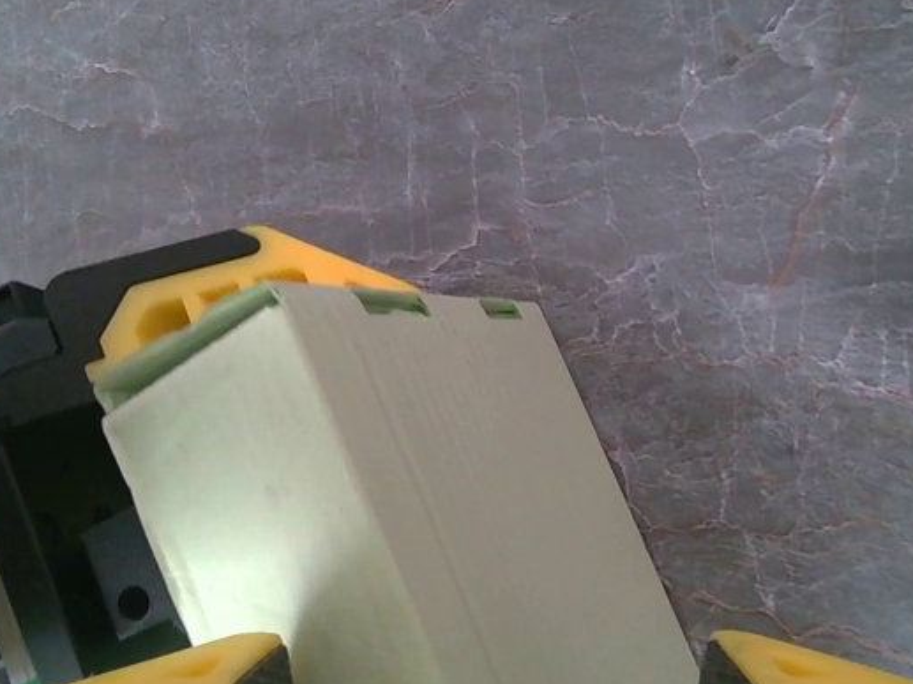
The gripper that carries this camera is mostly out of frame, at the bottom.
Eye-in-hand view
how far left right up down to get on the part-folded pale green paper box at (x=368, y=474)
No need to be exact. 1 in to the left, then 1 in up
